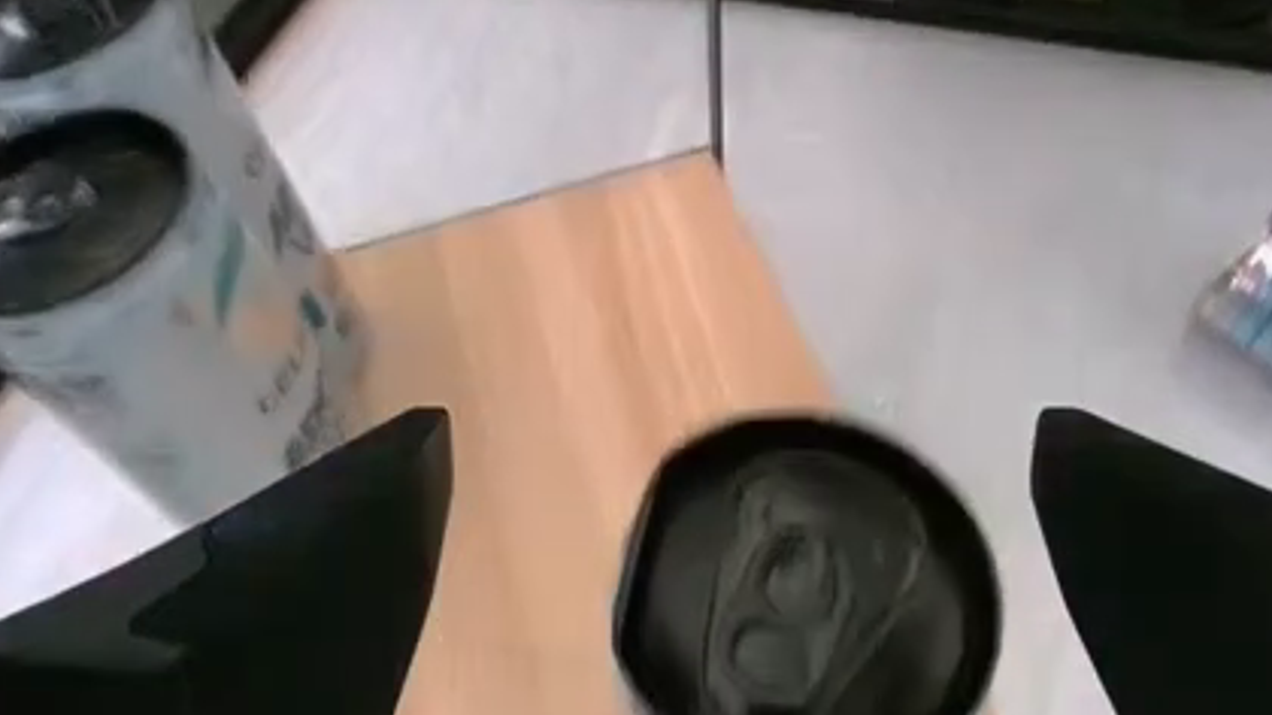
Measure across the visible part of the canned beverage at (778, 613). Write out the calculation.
Actual size ≈ 5.2 cm
Edge pixels: (616, 613), (1000, 613)
Apparent size = 1000 - 616 = 384 px
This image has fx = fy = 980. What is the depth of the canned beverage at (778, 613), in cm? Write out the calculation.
Depth = focal length · actual size / apparent size = 980 · 5.2 / 384 = 13.3 cm
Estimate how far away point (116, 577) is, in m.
0.07
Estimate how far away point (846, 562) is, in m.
0.14
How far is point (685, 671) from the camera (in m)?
0.13
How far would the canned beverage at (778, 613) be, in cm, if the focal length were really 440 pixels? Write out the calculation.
Depth = focal length · actual size / apparent size = 440 · 5.2 / 384 = 6.0 cm
